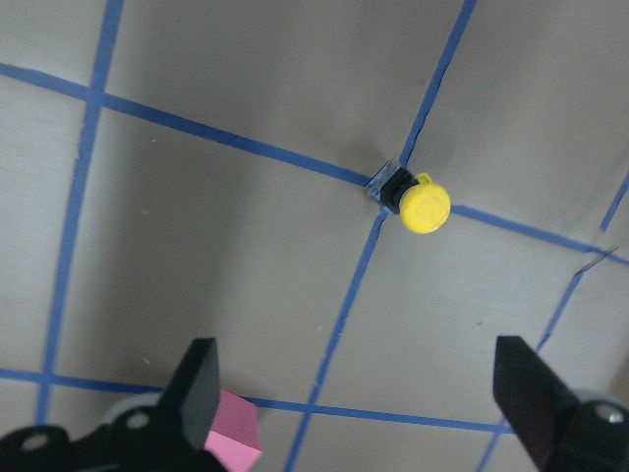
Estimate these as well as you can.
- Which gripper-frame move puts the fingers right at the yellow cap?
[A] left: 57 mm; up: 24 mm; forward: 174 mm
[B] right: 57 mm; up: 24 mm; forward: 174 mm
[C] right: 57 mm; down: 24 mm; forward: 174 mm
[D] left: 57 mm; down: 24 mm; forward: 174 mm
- B
